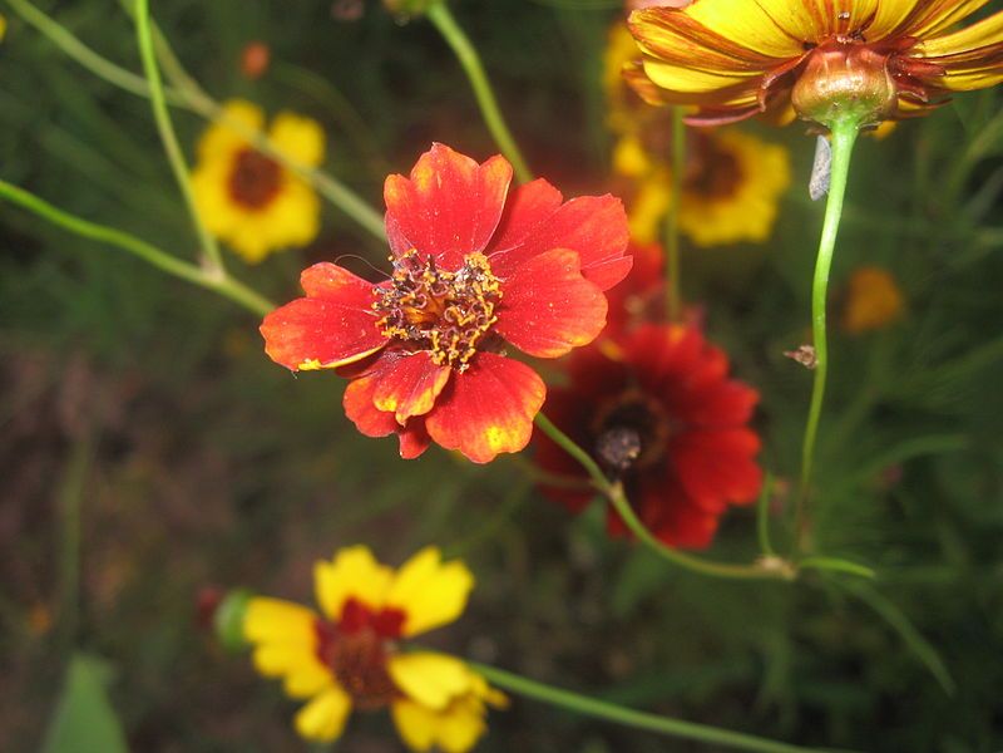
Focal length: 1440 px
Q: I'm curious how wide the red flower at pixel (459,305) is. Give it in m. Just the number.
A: 0.024
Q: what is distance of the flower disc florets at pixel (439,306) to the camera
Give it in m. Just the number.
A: 0.107
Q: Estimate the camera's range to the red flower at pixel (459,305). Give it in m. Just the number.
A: 0.108
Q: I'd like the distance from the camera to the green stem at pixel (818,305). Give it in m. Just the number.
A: 0.098
